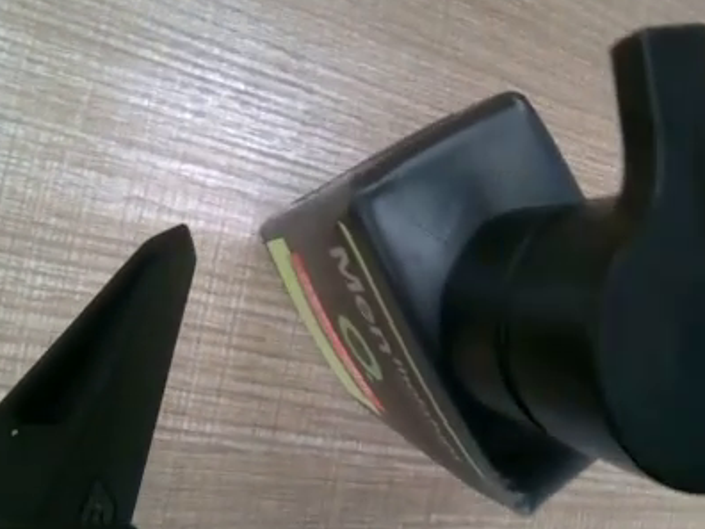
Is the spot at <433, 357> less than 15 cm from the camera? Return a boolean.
true
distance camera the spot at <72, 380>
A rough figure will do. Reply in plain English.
From the viewpoint of this photo, the spot at <72, 380> is 8 cm away.
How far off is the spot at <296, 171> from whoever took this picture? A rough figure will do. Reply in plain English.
The camera is separated from the spot at <296, 171> by 18 cm.
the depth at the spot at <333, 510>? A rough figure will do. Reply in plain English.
The photo places the spot at <333, 510> at a depth of 18 cm.
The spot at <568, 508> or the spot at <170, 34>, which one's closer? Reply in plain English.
When the spot at <170, 34> and the spot at <568, 508> are compared by distance to the camera, the closer is the spot at <170, 34>.
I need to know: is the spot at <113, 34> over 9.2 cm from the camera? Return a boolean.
true
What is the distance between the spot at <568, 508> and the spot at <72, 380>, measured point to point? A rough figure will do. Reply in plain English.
The 3D distance between the spot at <568, 508> and the spot at <72, 380> comes to 18 cm.
